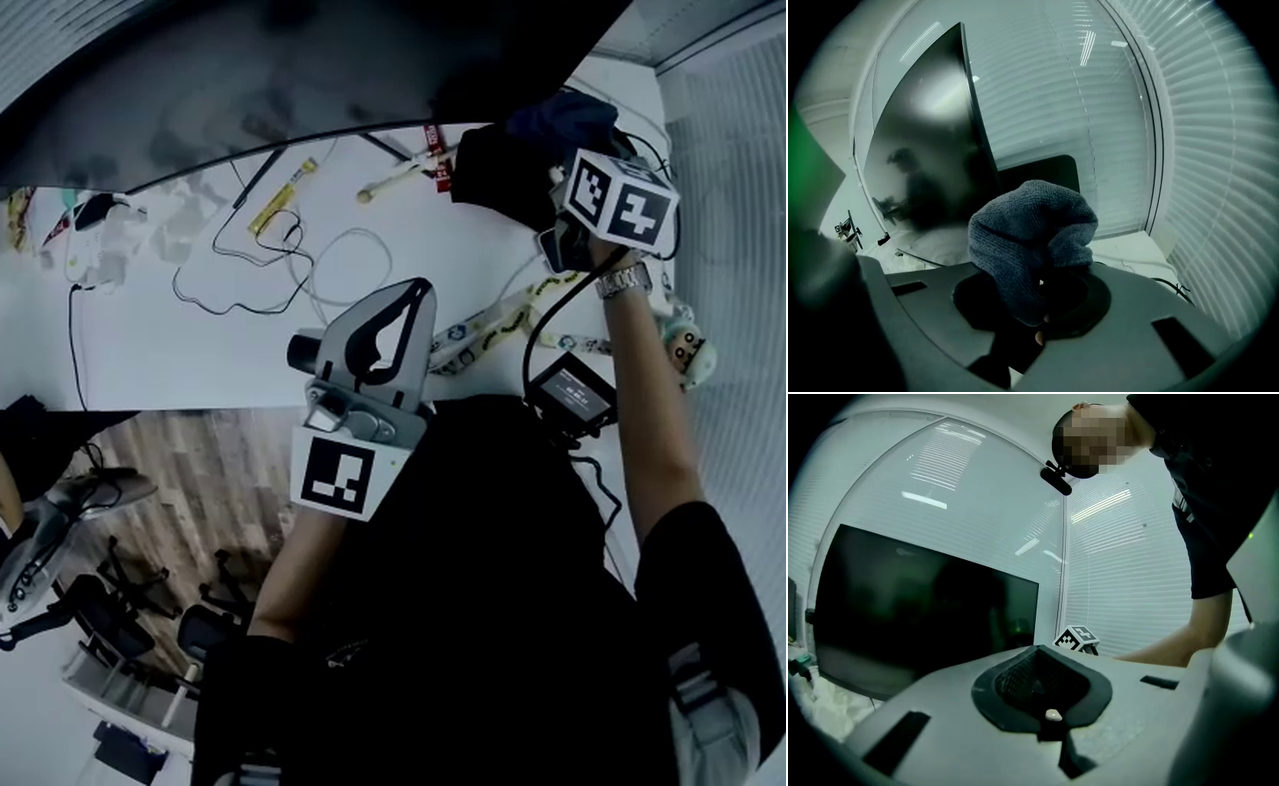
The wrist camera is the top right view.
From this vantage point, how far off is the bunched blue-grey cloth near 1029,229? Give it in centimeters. 7.5 cm
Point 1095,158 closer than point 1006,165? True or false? true
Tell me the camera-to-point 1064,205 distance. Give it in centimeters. 8.0 cm
